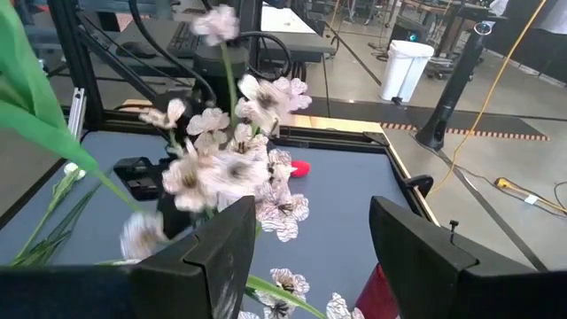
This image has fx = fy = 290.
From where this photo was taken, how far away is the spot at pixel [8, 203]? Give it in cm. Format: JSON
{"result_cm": 49.2}

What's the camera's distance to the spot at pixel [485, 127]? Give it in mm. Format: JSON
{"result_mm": 3327}

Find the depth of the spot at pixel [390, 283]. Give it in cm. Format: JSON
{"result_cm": 8.9}

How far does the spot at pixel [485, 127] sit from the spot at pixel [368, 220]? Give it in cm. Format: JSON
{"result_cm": 354.4}

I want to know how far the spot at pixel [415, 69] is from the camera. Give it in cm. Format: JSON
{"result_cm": 327.8}

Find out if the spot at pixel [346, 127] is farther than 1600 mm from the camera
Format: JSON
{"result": false}

